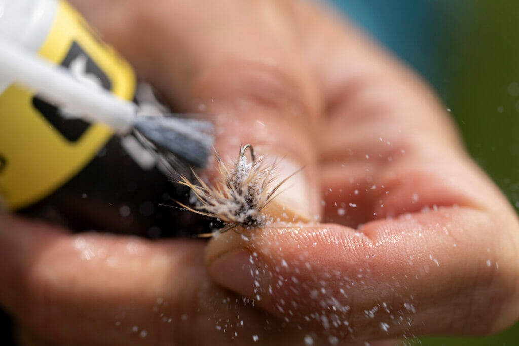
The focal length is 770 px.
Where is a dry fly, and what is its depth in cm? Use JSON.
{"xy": [236, 192], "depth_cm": 11.8}
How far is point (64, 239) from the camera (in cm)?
16.0
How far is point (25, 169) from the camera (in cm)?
14.0
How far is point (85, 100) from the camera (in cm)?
13.5
